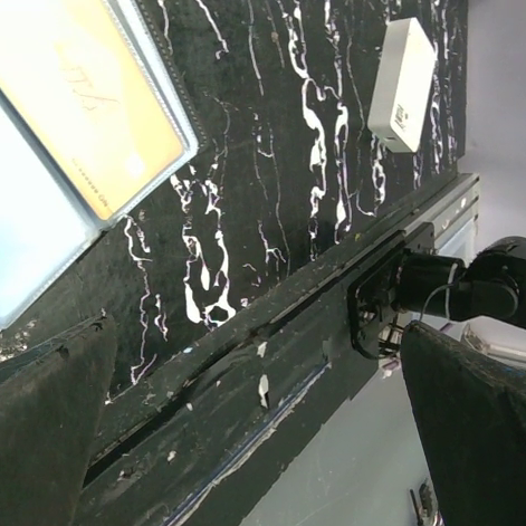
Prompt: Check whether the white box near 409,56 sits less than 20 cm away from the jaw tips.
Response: no

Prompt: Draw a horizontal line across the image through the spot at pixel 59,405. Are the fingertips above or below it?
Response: above

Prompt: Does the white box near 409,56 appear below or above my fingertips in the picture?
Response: above

